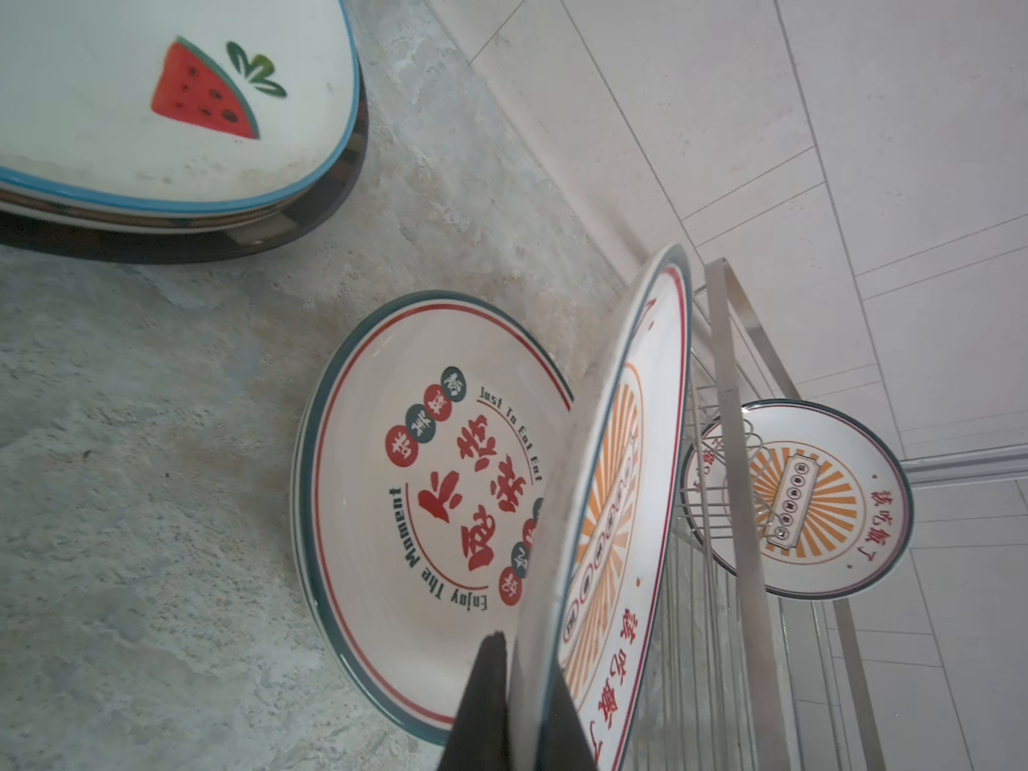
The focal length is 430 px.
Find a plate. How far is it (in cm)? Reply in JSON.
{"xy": [439, 410], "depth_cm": 22.3}
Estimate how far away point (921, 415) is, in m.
0.61
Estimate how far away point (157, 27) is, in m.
0.15
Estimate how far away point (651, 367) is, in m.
0.17
